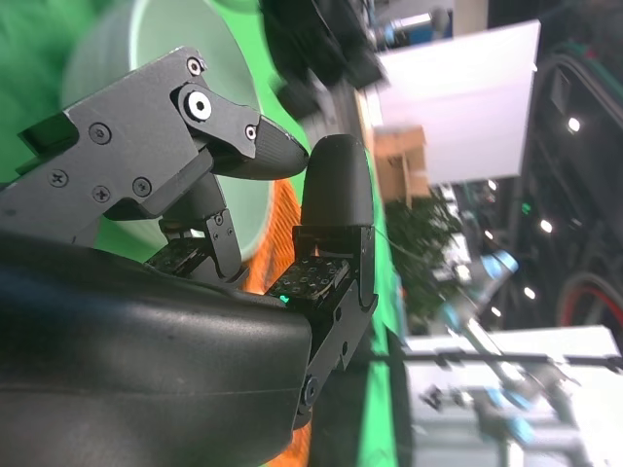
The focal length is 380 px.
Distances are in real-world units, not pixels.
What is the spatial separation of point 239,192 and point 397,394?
110.6 cm

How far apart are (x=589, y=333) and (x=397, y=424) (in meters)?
1.285

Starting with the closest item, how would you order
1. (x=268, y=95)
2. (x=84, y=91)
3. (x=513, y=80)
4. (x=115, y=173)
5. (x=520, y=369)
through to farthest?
(x=115, y=173) → (x=84, y=91) → (x=268, y=95) → (x=520, y=369) → (x=513, y=80)

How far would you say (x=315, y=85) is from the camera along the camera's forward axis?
34.8 cm

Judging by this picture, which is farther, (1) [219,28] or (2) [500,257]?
(2) [500,257]

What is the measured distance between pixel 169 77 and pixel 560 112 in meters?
5.198

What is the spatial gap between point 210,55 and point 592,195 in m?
4.811

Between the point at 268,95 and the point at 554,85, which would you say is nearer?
the point at 268,95

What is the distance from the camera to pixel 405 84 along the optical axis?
7.475ft

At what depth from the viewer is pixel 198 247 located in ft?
0.479

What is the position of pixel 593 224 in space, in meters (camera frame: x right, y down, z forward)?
(3.022, -0.090, 4.086)

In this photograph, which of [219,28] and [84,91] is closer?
[84,91]

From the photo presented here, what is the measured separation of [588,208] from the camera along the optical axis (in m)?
4.125

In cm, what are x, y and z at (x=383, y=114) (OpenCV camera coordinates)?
(42.3, -75.5, 241.0)

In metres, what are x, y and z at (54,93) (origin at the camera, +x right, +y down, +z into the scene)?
(-0.167, -0.088, 0.238)

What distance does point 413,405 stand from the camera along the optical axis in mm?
1491

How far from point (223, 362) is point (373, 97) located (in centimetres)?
237.9

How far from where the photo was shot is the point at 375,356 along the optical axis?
878mm

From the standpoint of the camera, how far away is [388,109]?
7.820ft

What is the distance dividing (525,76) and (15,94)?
2.622m

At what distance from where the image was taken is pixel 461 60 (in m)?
2.184

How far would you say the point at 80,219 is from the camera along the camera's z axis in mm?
69

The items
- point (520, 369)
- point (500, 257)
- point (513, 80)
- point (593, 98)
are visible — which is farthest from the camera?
point (593, 98)
